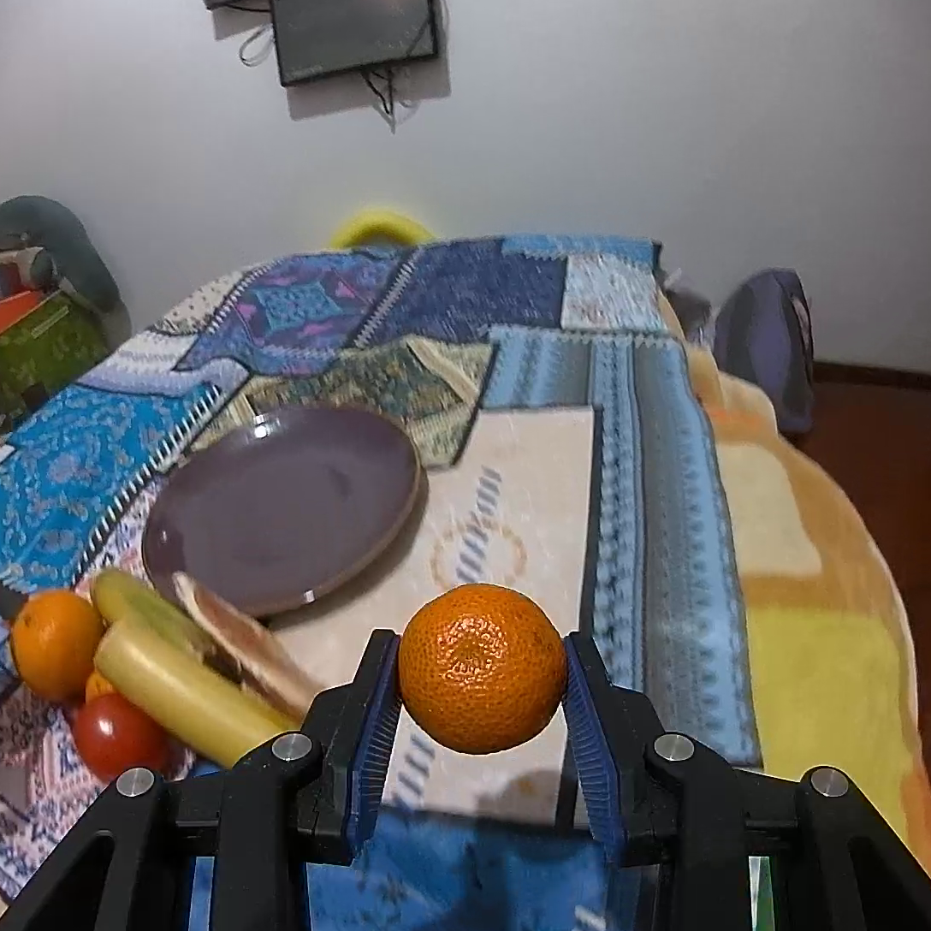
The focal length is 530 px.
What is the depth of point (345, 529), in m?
0.314
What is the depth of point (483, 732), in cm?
10.2
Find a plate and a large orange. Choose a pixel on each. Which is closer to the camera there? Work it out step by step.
Plate: at (275, 514), depth ≈ 33.1 cm
Large orange: at (480, 657), depth ≈ 10.4 cm
Compare the depths: 10.4 < 33.1
Closer to the camera: large orange
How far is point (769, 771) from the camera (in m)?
0.191
